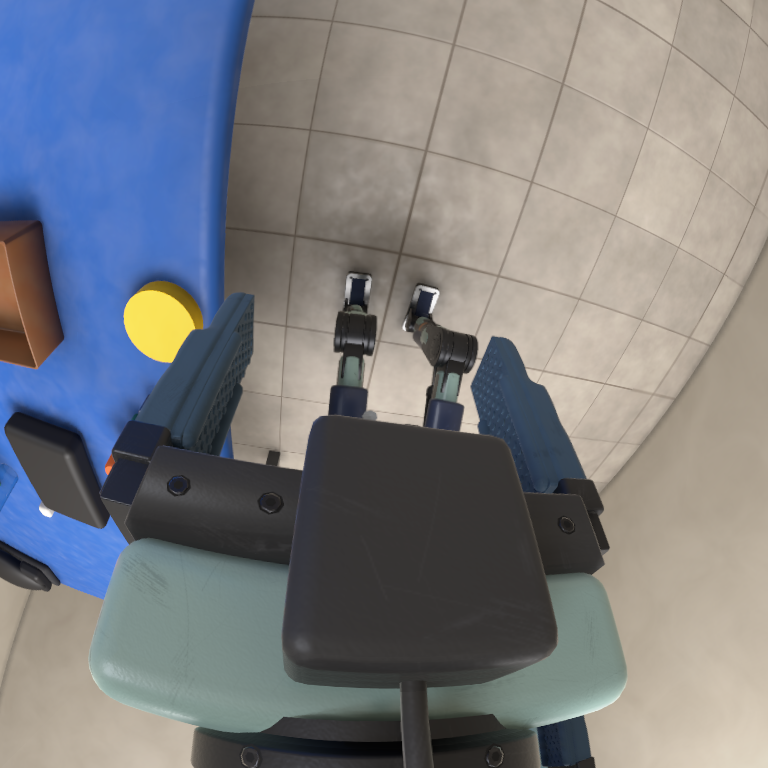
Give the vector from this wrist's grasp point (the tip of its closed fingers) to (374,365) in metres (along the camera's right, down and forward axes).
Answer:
(-0.026, -0.045, 1.147)

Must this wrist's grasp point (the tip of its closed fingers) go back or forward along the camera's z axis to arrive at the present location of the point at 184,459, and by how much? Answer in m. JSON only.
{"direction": "back", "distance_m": 0.089}

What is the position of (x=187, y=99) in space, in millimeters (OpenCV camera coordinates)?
(-142, -206, 207)

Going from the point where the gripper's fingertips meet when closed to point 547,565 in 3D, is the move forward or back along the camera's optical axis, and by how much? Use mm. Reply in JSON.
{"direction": "back", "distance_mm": 91}

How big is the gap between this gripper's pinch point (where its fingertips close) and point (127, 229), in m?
0.265

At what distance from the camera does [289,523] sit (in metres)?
0.064

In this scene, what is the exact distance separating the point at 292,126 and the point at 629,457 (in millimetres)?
1973

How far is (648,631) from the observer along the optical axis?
1.227m

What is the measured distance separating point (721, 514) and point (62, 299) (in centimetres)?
189.3

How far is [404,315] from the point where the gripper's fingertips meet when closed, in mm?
1049

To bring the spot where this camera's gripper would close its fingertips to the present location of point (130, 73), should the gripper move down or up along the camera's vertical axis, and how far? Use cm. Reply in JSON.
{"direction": "up", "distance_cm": 21.6}

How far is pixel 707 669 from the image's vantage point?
2.766 feet

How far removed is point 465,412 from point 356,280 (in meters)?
0.664

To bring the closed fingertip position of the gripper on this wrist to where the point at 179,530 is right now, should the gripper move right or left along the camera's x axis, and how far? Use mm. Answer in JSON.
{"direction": "left", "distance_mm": 29}

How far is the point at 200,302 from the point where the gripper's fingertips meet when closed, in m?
0.229

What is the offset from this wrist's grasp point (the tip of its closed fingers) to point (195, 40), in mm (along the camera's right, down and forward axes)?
(-127, -225, 20)

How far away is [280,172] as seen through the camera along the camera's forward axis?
35.47 inches

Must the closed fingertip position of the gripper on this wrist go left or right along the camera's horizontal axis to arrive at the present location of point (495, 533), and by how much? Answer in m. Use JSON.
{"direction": "right", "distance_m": 0.019}

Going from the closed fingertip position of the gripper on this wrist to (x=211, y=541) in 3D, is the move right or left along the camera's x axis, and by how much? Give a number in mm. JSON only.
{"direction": "left", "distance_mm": 23}

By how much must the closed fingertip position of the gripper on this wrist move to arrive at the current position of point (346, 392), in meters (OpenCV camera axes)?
(-0.063, 0.032, 0.560)
